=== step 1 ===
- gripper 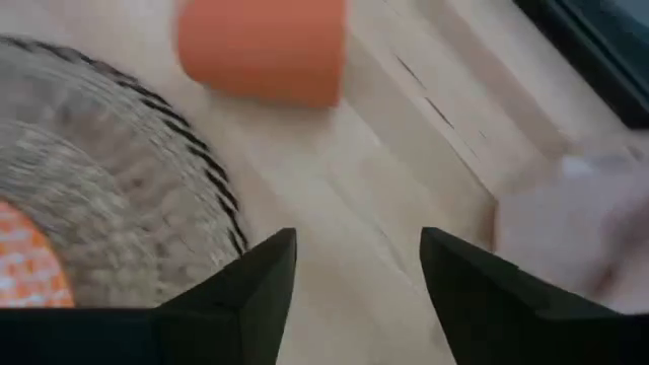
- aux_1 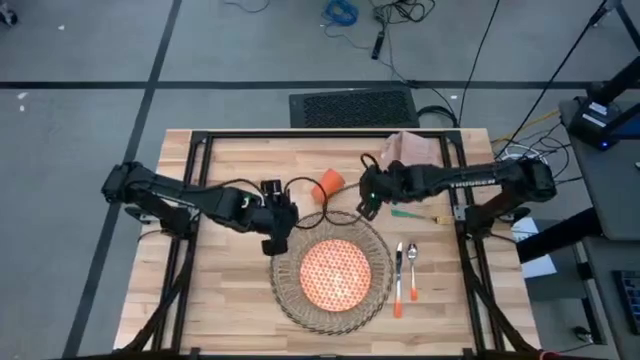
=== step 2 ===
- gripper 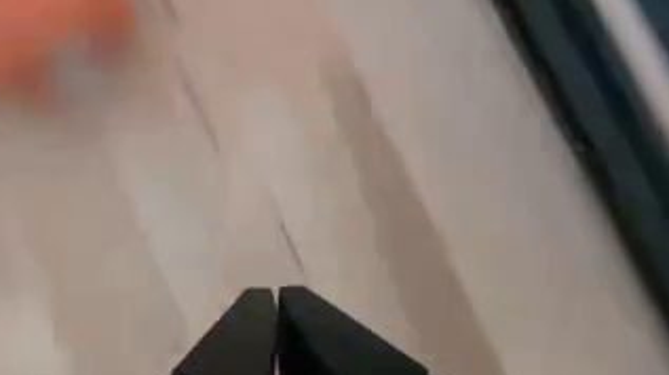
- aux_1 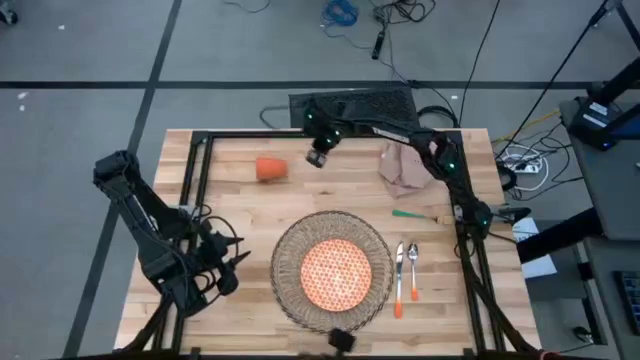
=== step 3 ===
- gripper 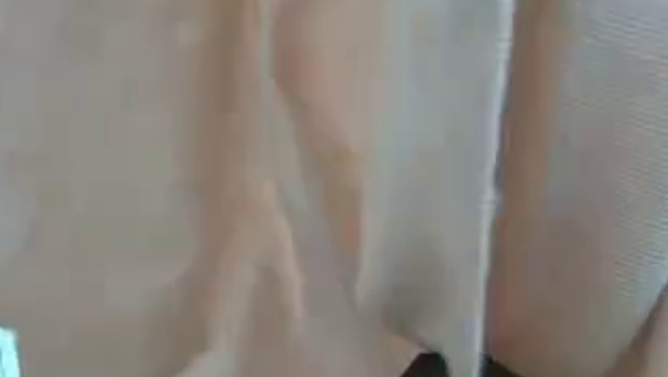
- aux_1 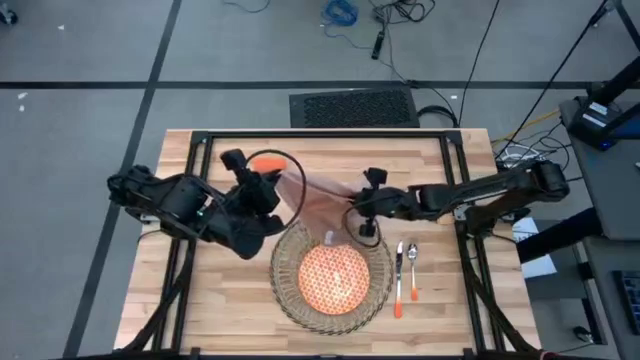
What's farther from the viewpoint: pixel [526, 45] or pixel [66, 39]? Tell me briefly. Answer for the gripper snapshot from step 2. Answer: Measured from the camera, the farther of pixel [526, 45] and pixel [66, 39] is pixel [526, 45].
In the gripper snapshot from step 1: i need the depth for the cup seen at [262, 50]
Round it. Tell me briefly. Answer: Seen from the camera, the cup seen at [262, 50] lies at a depth of 8 inches.
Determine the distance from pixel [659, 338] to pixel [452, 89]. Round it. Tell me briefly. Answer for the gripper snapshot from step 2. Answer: As the crow flies, pixel [659, 338] to pixel [452, 89] is 4 inches.
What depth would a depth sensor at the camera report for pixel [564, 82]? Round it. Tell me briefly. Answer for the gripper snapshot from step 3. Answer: Pixel [564, 82] sits 4 inches from the camera.
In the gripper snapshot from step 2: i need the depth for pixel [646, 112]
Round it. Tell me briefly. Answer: The distance between the lens and pixel [646, 112] is 10 inches.
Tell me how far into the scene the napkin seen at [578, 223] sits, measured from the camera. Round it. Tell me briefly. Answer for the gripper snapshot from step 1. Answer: Relative to the camera, the napkin seen at [578, 223] sits at a depth of 10 inches.
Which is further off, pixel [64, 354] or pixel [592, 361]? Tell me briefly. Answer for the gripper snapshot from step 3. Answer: Of pixel [64, 354] and pixel [592, 361], the more remote from the camera is pixel [64, 354].
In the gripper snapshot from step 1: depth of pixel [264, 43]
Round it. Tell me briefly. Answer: Looking through the camera, pixel [264, 43] is about 7 inches away.
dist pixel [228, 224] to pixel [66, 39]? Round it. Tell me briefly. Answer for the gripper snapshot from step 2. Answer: In the real scene, pixel [228, 224] and pixel [66, 39] are separated by 3 inches, point to point.
